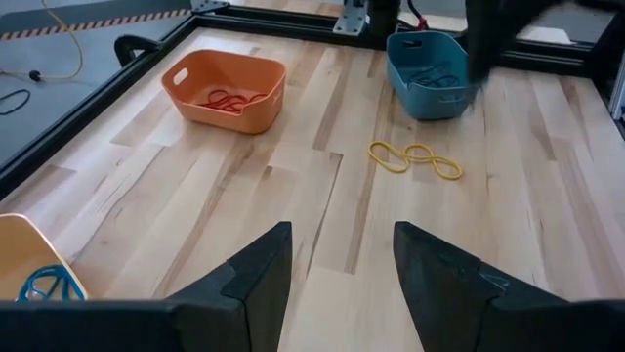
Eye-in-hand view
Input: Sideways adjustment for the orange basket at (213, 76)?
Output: Maybe 16.7 cm to the left.
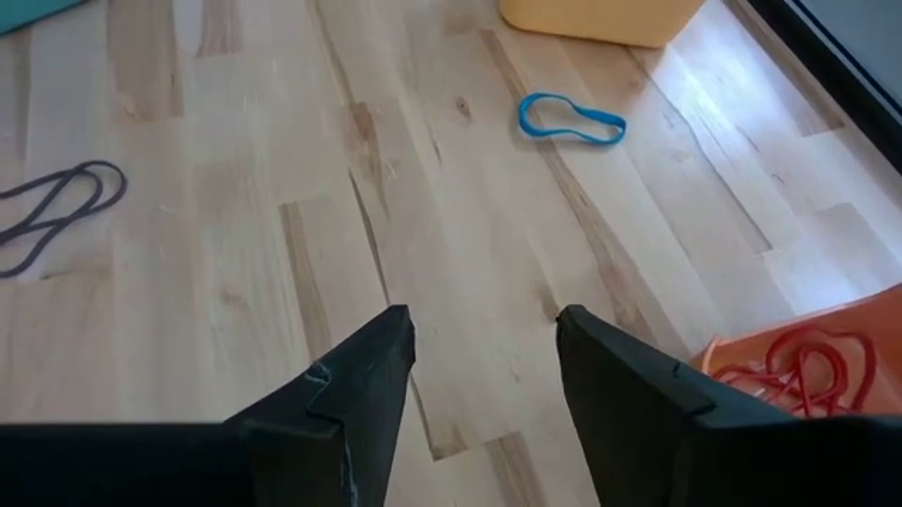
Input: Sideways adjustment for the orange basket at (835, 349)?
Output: Maybe 18.7 cm to the right.
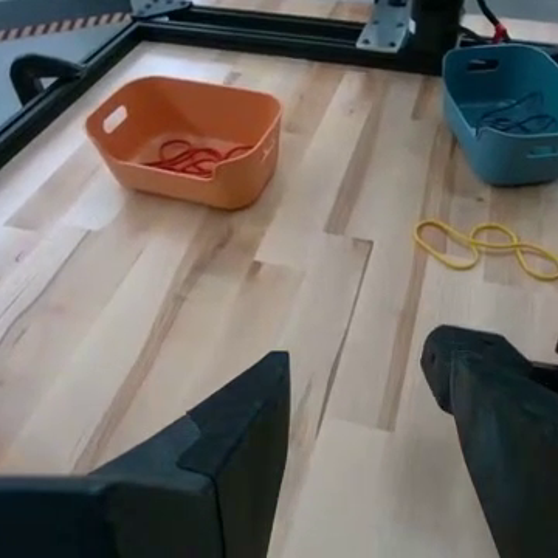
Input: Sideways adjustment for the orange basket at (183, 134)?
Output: Maybe 15.0 cm to the left.
